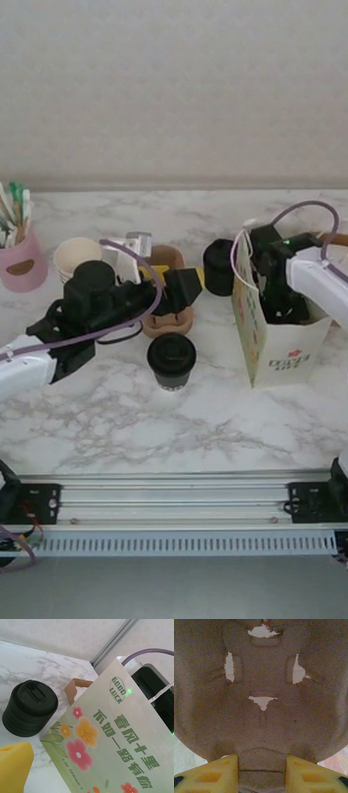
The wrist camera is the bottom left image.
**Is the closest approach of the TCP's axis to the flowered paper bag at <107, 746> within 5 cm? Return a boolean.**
false

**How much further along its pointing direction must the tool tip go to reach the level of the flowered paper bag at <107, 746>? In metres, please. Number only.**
0.095

